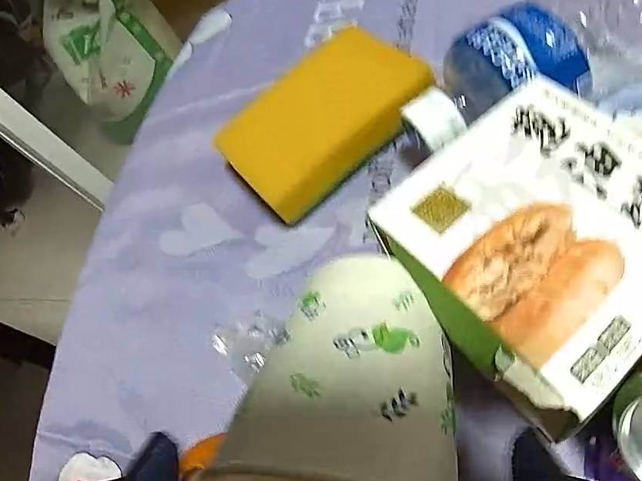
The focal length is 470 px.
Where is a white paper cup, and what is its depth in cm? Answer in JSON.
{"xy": [336, 463], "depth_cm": 9.5}
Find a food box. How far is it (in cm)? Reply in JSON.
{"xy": [553, 238], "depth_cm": 13.5}
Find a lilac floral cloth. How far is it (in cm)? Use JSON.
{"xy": [187, 256], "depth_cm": 26.9}
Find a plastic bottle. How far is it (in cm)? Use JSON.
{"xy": [583, 30], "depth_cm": 16.9}
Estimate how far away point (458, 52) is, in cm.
19.0
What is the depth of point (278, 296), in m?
0.237
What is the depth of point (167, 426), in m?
0.233
